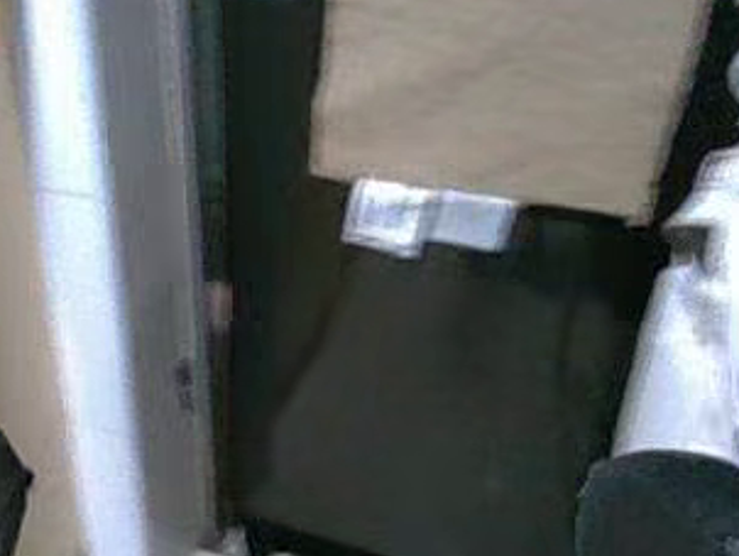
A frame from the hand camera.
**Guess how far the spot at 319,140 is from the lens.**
964 millimeters

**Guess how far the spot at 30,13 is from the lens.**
826 millimeters

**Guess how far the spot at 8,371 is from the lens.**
891 millimeters

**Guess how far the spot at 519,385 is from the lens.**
1014 millimeters

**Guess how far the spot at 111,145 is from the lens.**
869 millimeters

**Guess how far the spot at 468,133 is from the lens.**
918 millimeters

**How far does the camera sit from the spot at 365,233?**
984 millimeters

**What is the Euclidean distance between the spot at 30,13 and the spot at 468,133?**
392 millimeters

